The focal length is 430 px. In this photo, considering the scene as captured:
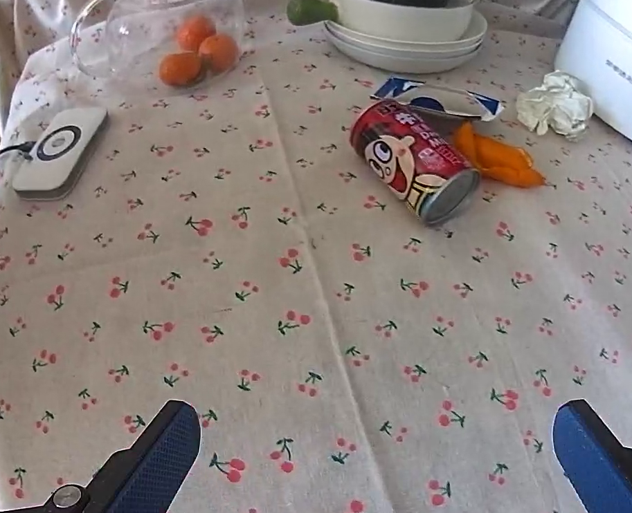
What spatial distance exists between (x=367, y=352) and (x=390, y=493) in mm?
78

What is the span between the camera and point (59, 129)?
0.31 m

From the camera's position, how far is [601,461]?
0.07 m

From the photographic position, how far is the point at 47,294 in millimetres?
238

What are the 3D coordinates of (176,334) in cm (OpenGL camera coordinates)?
(-8.0, -4.3, -23.0)

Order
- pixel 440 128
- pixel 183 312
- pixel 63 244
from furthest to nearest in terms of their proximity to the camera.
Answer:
pixel 440 128 → pixel 63 244 → pixel 183 312

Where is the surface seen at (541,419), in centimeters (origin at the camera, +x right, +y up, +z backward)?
(12.7, -9.3, -20.4)

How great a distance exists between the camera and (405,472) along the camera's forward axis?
191 millimetres

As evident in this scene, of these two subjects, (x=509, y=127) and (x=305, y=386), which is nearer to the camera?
(x=305, y=386)

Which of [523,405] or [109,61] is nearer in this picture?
[523,405]

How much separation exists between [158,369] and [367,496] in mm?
129

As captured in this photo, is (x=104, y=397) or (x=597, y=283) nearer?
(x=104, y=397)

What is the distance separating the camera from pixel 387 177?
0.28 m

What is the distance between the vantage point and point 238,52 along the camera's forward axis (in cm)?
38.4

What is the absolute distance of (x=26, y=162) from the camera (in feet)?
0.94

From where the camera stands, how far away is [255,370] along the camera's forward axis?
22.1cm

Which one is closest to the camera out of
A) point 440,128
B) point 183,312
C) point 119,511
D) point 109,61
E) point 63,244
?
point 119,511

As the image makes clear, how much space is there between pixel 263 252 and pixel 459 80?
28.8 cm

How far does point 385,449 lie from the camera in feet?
0.65

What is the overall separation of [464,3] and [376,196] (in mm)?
263

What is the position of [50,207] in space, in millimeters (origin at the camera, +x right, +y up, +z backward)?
(-205, 40, -279)

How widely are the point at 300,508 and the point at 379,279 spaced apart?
141 mm
